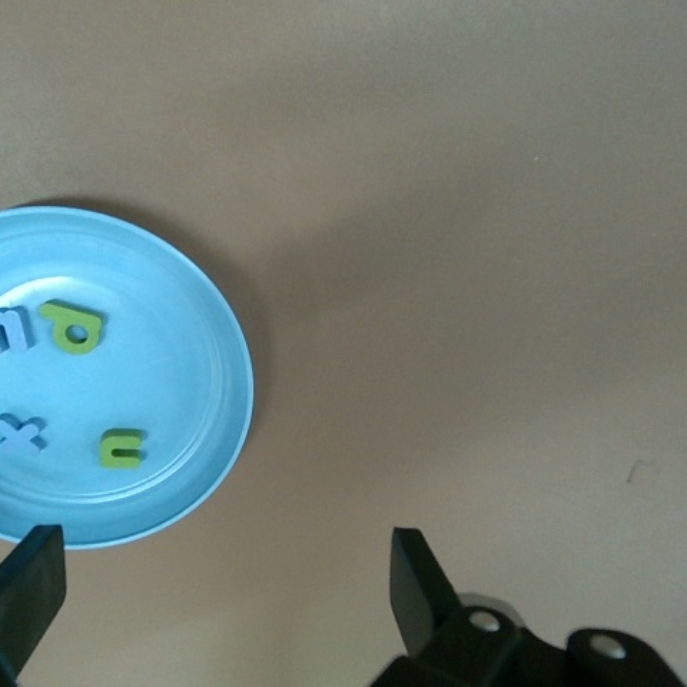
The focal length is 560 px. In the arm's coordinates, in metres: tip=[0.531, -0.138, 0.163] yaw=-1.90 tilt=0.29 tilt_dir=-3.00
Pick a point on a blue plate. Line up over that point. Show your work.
Blue plate: at (55, 364)
Spot straight below the gripper: (204, 365)
Error right in the image ≈ -0.082 m
Error up in the image ≈ 0.006 m
Image right, in the arm's axes = (cos(yaw), sin(yaw)) = (cos(-1.90), sin(-1.90)) = (-0.323, -0.946)
Image up, in the arm's axes = (-sin(yaw), cos(yaw)) = (0.946, -0.323)
Move = error right × image right + error up × image up = -0.082 × (-0.323, -0.946) + 0.006 × (0.946, -0.323) = (0.032, 0.076) m
New position = tip + move = (0.531, -0.138) + (0.032, 0.076) = (0.563, -0.062) m
Length of the move = √(0.032² + 0.076²) = 0.082 m
Lined up to begin with (within 0.02 m)? 0.082 ≥ 0.02, so no
